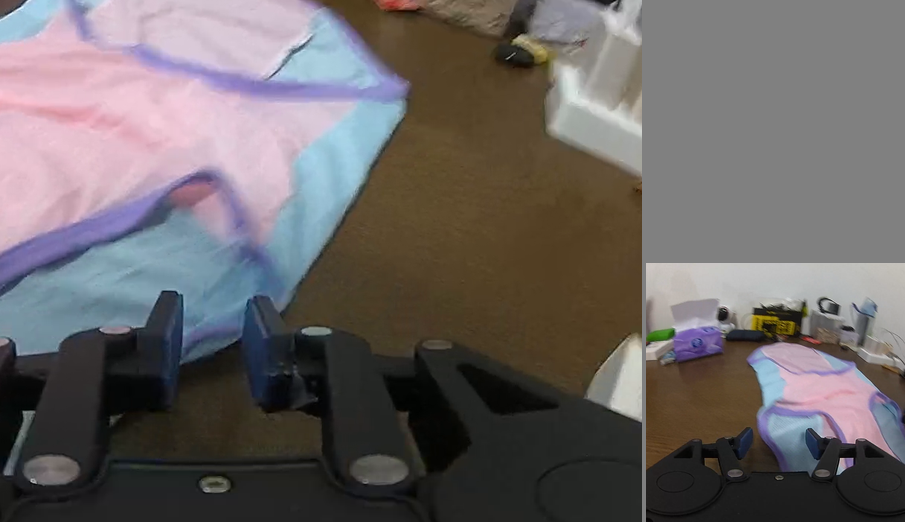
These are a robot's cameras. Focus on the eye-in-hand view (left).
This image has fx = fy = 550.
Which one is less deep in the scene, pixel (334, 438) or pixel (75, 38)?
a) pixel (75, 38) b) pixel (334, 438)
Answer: b) pixel (334, 438)
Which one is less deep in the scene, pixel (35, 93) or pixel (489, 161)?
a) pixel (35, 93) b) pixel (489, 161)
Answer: a) pixel (35, 93)
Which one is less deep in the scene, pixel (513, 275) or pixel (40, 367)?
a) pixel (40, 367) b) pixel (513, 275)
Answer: a) pixel (40, 367)
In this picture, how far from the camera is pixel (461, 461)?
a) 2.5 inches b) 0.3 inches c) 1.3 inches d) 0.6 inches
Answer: a) 2.5 inches
